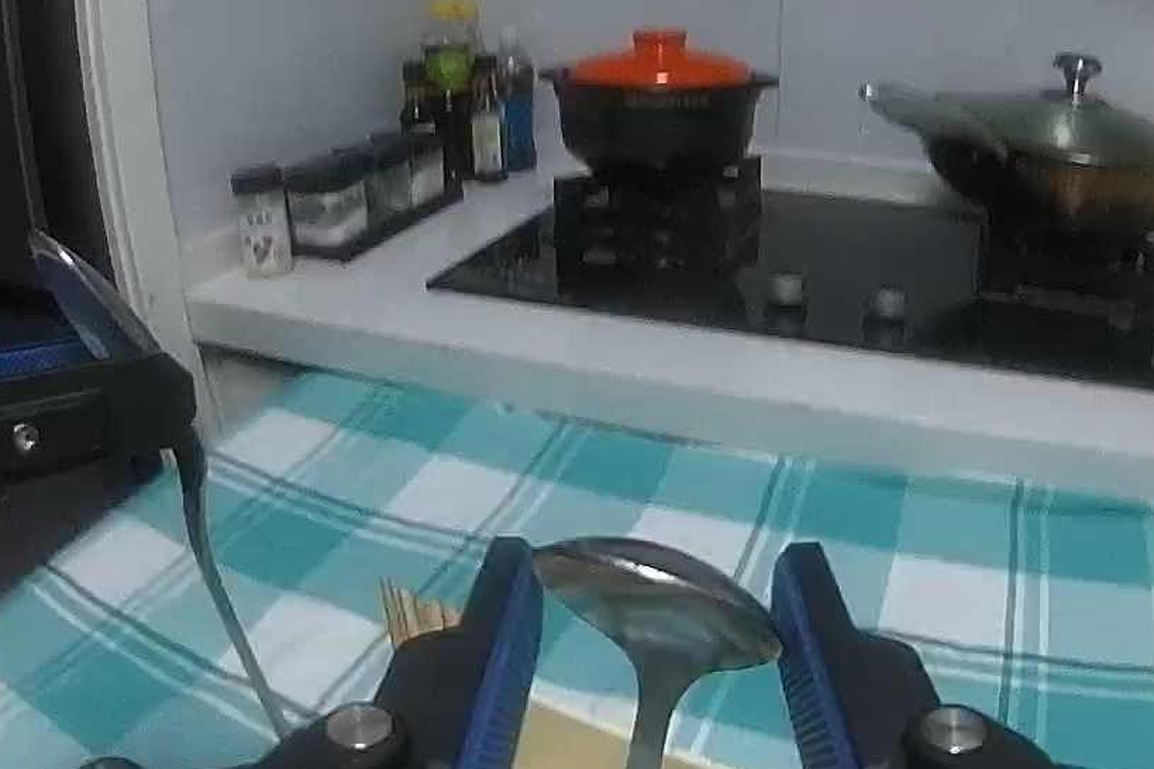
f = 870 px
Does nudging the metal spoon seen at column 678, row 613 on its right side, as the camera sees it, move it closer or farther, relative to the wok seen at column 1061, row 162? farther
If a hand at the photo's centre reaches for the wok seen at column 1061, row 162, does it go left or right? right
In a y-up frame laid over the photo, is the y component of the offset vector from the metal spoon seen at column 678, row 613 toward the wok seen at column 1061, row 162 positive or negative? positive
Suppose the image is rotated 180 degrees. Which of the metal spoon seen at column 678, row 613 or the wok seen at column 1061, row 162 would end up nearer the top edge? the metal spoon
